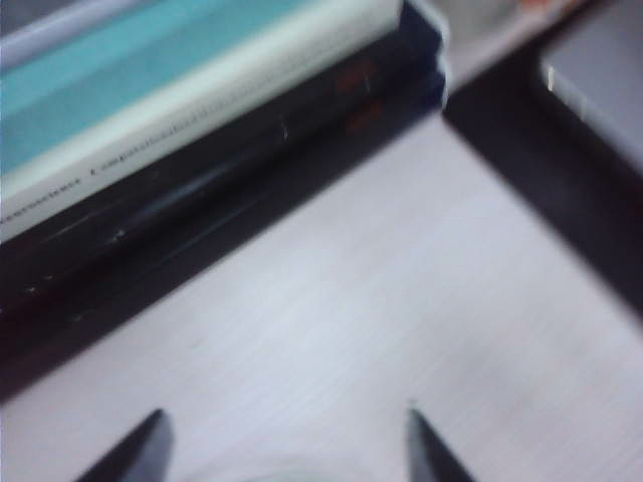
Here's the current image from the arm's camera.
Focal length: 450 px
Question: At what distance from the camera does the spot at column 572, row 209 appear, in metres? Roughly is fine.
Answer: It's about 0.25 metres away.

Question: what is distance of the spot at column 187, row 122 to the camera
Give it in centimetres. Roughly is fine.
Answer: Its depth is about 18 centimetres.

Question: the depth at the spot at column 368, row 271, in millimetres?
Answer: Estimated at 228 millimetres.

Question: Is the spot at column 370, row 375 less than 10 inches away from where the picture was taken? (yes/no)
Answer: yes

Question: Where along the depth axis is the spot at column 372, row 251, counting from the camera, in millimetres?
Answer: It's 233 millimetres away.

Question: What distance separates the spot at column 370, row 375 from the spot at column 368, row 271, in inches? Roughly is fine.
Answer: Somewhere around 2 inches.

